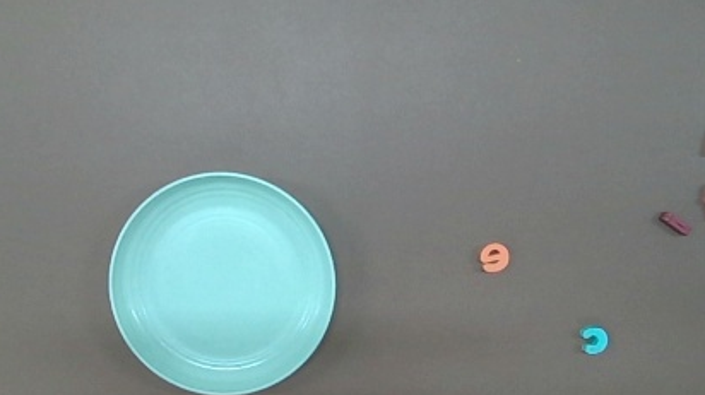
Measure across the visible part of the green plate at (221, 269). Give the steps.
Actual size: about 19.5 cm
Opposite edges: (110, 284), (334, 284)
Apparent size = 334 - 110 = 224 px
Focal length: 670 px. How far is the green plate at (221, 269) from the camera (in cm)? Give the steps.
Distance from the camera = focal length * actual size / apparent size = 670 * 19.5 / 224 = 58.3 cm
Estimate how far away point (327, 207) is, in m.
0.59
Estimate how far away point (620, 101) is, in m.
0.57
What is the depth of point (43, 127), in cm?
58.9
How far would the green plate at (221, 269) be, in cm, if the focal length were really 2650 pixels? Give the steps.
Distance from the camera = focal length * actual size / apparent size = 2650 * 19.5 / 224 = 230.7 cm
